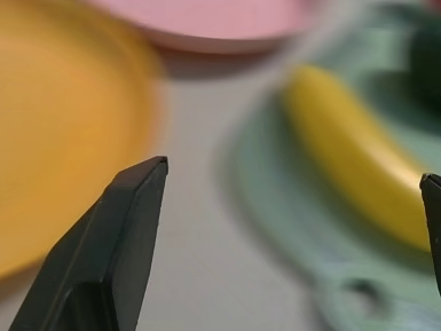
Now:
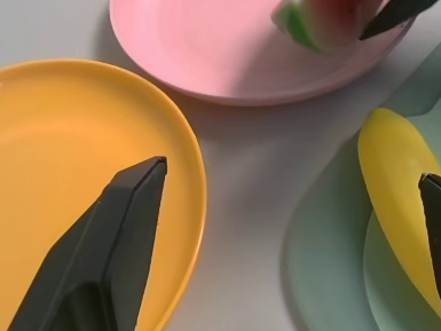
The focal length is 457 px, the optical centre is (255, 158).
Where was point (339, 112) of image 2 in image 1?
[262, 76]
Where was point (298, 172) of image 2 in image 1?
[229, 111]
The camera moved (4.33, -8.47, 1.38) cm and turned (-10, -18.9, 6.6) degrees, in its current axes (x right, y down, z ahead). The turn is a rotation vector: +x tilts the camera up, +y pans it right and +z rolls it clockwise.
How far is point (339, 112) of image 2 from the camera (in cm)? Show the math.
In image 1: (262, 76)
Lens distortion: small
Corrected for the turn = (262, 76) rotated by (10, 18.9, -6.6) degrees = (408, -28)
Shift in y = -28 - 112 = -140 px
Pixels from centre = -28 - 158 = -186 px
Depth = (focal length · move down - pixels from centre · move ahead) / shift = (457 · (-8.47) - (-186) · 1.38) / (-140) = (-3870.79 - (-256.68)) / (-140) = -3614.11 / (-140) = 25.8 cm
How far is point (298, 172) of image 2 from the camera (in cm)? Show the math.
In image 1: (229, 111)
Lens distortion: small
Corrected for the turn = (229, 111) rotated by (10, 18.9, -6.6) degrees = (374, 19)
Shift in y = 19 - 172 = -153 px
Pixels from centre = 19 - 158 = -139 px
Depth = (focal length · move down - pixels from centre · move ahead) / shift = (457 · (-8.47) - (-139) · 1.38) / (-153) = (-3870.79 - (-191.82)) / (-153) = -3678.97 / (-153) = 24.0 cm
